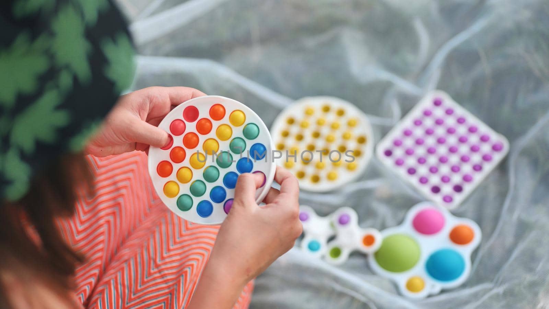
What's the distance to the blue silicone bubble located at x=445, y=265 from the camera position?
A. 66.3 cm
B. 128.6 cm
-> A.
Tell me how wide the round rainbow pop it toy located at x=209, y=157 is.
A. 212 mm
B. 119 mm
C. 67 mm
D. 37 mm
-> B.
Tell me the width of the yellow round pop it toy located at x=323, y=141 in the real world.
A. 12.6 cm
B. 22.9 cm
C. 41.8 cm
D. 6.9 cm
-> A.
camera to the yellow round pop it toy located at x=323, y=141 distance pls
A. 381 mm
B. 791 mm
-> B.
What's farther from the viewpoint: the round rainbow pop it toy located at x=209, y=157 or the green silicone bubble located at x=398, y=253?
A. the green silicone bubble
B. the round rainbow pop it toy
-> A.
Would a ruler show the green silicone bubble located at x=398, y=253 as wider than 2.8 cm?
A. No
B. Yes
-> B.
